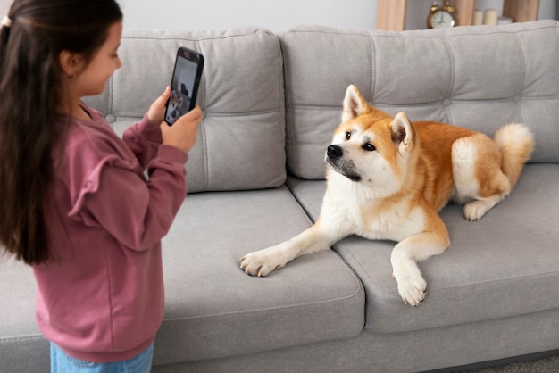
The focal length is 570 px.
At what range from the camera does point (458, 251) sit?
1641 millimetres

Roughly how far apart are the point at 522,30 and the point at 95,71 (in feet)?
6.16

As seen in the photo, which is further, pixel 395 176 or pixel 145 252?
pixel 395 176

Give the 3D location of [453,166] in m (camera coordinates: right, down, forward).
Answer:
(0.59, -0.07, 1.95)

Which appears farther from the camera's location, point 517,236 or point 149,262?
point 517,236

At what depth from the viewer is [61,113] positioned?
0.87m

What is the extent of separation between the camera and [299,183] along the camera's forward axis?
2107mm

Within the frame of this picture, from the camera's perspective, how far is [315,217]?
1.86 meters

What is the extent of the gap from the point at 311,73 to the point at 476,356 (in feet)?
3.50

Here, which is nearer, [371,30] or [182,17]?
[371,30]

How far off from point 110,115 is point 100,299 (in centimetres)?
101

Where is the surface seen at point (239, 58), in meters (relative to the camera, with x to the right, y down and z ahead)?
(-0.13, -0.43, 1.92)

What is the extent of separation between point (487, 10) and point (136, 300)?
2.60m

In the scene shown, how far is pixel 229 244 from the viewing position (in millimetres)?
1612

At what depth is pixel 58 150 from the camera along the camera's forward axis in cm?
85

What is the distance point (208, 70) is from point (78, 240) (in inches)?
42.8

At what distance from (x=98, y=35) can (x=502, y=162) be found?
1628mm

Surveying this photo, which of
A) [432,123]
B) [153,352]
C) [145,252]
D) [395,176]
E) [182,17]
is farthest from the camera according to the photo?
[182,17]

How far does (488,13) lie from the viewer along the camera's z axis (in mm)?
2922

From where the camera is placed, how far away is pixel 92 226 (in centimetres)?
92

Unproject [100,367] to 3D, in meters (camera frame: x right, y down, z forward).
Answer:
(-0.33, 0.33, 1.04)

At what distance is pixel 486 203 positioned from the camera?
1903mm

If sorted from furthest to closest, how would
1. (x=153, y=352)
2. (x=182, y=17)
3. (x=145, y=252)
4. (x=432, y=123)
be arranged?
(x=182, y=17) → (x=432, y=123) → (x=153, y=352) → (x=145, y=252)
